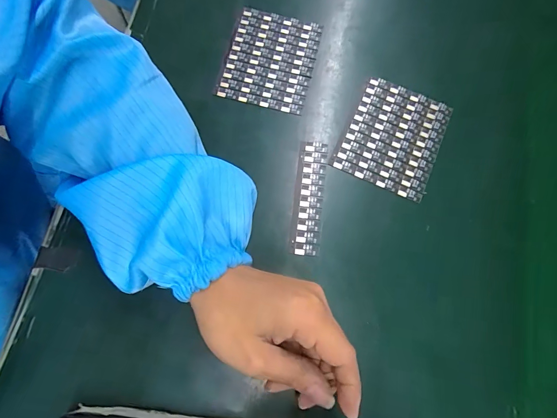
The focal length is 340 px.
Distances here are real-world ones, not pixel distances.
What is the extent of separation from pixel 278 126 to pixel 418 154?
0.411 feet

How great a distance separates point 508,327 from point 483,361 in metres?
0.04

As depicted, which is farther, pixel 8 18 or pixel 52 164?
pixel 52 164

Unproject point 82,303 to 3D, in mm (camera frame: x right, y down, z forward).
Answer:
(-153, 74, 267)

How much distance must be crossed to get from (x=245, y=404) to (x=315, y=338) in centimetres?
9.8

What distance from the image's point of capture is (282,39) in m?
0.32

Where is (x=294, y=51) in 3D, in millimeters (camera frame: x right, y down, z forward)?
(15, -148, 320)

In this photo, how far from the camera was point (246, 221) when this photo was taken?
0.25m

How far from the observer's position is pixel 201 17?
35.0cm

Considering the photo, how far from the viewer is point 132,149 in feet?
0.75

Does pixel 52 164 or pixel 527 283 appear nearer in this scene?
pixel 52 164

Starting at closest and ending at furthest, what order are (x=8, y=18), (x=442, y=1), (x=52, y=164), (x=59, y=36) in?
(x=8, y=18), (x=59, y=36), (x=52, y=164), (x=442, y=1)

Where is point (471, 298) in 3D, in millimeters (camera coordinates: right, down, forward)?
(158, 73, 279)

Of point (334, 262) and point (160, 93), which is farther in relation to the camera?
point (334, 262)

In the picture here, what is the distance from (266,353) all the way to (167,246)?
3.47 inches

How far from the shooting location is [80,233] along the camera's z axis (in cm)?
27.5

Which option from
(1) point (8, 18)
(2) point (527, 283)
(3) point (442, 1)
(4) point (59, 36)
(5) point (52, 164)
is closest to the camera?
(1) point (8, 18)

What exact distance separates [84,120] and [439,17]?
33.9 centimetres

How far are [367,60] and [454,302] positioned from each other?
0.758ft

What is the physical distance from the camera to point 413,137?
302 millimetres

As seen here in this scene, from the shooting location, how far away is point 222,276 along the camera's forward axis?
0.716 feet

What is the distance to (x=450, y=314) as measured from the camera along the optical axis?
0.27 m

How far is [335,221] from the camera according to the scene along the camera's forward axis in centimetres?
28.4
